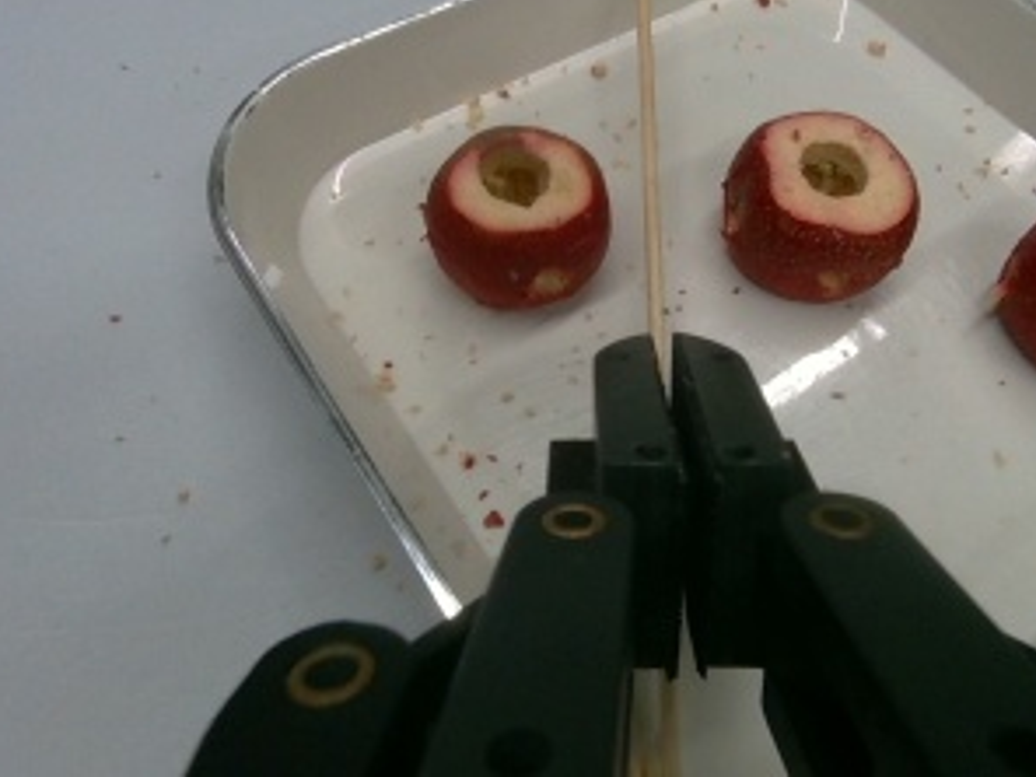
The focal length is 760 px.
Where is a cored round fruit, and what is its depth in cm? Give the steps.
Position in the image: (519, 201)
Endpoints: (425, 217), (610, 217)
Size in the image = 610 - 425 = 185 px
True size ≈ 2.8 cm
Distance from the camera = focal length × true size / size in the image = 760 × 2.8 / 185 = 11.5 cm
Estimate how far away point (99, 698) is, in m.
0.097
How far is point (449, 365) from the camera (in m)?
0.119
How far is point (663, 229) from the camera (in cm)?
13.5
